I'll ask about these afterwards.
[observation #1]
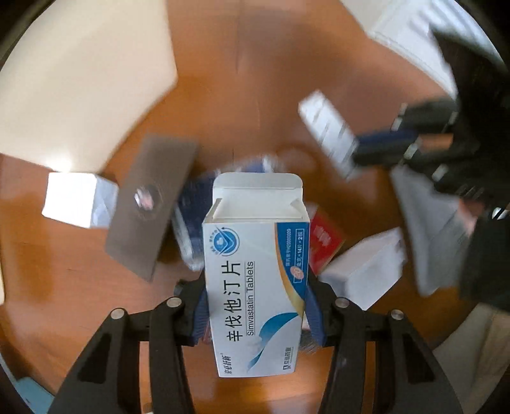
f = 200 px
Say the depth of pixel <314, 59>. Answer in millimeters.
Around 235 millimeters.
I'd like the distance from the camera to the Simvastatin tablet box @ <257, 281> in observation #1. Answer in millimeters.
Around 90 millimeters.
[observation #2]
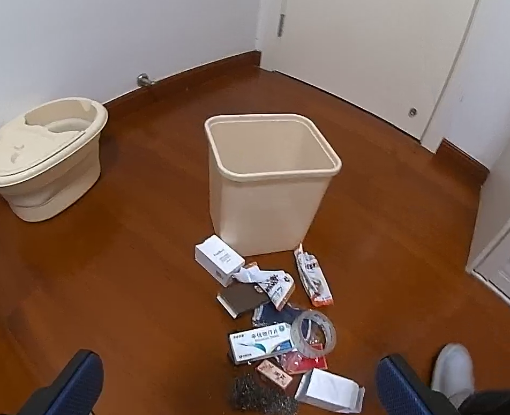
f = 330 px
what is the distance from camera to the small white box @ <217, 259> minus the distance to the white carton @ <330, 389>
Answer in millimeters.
Around 170 millimeters.
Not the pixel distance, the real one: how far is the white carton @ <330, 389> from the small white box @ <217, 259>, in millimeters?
Around 338 millimeters.
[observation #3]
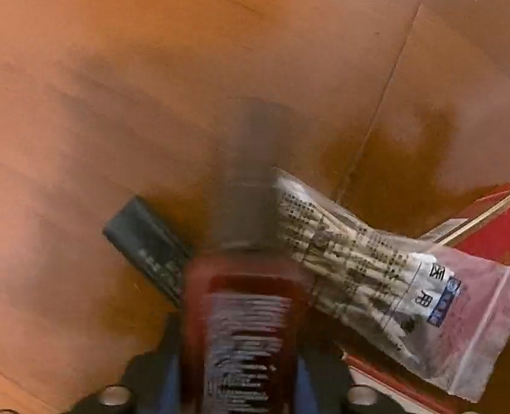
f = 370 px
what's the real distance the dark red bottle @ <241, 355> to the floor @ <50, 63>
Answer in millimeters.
Around 149 millimeters.
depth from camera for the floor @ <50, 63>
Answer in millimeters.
Around 144 millimeters.
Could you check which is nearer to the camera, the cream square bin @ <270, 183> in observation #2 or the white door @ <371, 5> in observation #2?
The cream square bin.
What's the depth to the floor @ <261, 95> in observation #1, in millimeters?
Around 221 millimeters.
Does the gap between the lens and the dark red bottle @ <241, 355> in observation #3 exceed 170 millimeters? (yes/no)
No.
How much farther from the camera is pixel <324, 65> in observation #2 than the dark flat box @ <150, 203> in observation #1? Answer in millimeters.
1234 millimeters.
